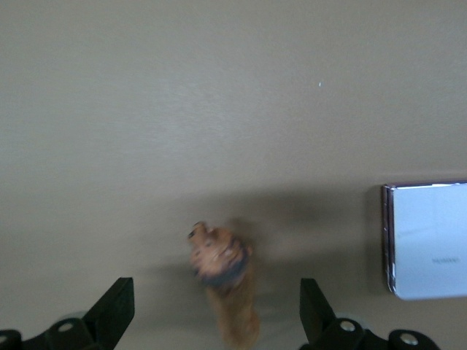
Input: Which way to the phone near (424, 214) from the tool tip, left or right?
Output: Right.
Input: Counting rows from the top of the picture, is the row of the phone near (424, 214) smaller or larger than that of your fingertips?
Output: Smaller.
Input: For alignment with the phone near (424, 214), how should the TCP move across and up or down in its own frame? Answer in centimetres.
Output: 15 centimetres right, 3 centimetres up.
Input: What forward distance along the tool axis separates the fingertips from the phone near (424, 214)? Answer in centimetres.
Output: 5 centimetres.
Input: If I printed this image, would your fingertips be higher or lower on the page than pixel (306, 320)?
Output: Higher.
